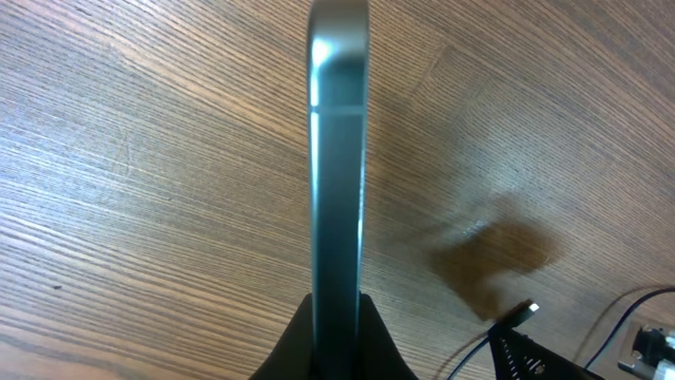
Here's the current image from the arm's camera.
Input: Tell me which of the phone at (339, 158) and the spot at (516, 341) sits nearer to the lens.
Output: When the phone at (339, 158) and the spot at (516, 341) are compared by distance to the camera, the closer is the phone at (339, 158).
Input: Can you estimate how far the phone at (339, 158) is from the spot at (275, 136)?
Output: distance from the spot at (275, 136) to the phone at (339, 158) is roughly 170 millimeters
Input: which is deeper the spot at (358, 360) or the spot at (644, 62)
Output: Between the spot at (358, 360) and the spot at (644, 62), the greater distance from the camera belongs to the spot at (644, 62).
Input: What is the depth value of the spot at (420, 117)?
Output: The distance between the camera and the spot at (420, 117) comes out to 224 millimeters.
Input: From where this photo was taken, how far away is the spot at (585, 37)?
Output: Along the camera's viewing axis, the spot at (585, 37) is 216 millimeters out.
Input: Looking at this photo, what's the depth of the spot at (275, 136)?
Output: The depth of the spot at (275, 136) is 216 millimeters.
